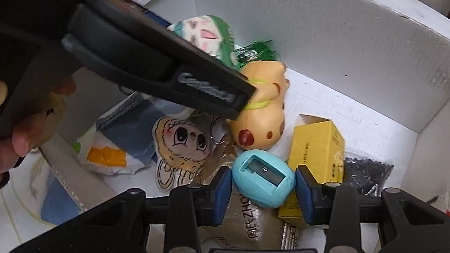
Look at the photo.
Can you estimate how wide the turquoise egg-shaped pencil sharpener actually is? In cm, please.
Approximately 3.3 cm.

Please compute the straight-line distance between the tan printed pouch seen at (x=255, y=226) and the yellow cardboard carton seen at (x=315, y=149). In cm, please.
Approximately 6.4 cm.

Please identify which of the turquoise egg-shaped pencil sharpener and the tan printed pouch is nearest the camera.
The turquoise egg-shaped pencil sharpener.

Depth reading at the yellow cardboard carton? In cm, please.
Approximately 17.6 cm.

